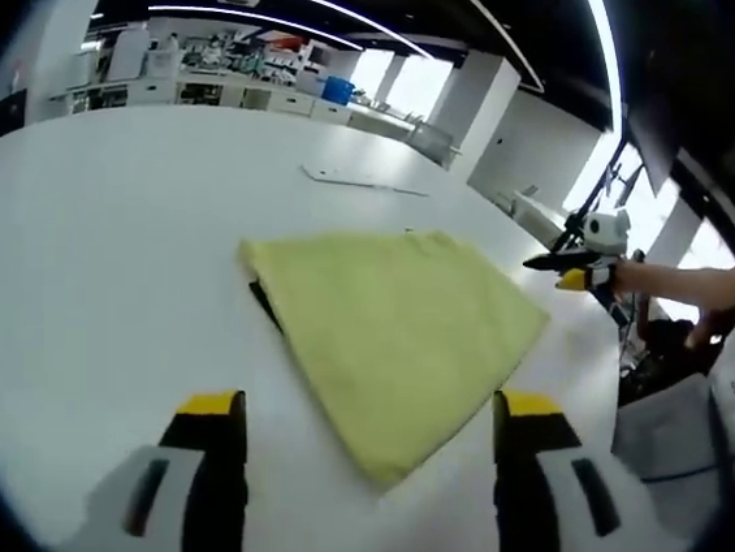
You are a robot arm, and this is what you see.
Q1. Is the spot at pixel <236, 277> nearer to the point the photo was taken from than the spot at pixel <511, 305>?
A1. yes

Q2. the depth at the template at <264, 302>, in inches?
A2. 7.6

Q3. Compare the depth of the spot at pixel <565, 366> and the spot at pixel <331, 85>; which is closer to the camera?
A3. spot at pixel <565, 366>

